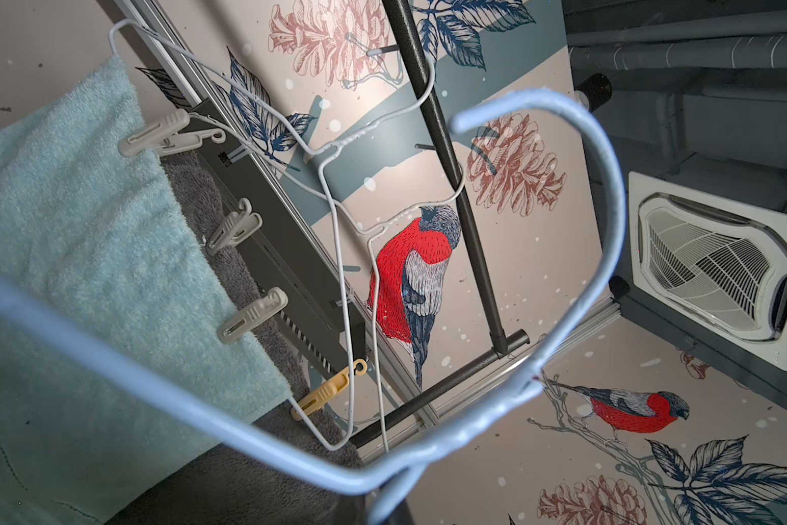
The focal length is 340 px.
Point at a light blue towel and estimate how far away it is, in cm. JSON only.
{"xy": [42, 446], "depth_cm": 26.5}
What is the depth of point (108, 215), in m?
0.258
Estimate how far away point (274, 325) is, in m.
0.310
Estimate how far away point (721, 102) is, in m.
1.723
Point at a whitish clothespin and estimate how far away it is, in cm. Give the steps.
Location: (263, 308)
Endpoints: (219, 337), (285, 293)
Size in the image = sqrt((285 - 219)**2 + (337 - 293)**2) = 79 px
Physical size ~ 5.9 cm
Distance = focal length * physical size / size in the image = 340 * 5.9 / 79 = 25.4 cm
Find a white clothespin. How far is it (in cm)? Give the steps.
Location: (158, 136)
Endpoints: (166, 116), (174, 153)
Size in the image = sqrt((174 - 166)**2 + (153 - 116)**2) = 38 px
Physical size ~ 3.0 cm
Distance = focal length * physical size / size in the image = 340 * 3.0 / 38 = 26.8 cm
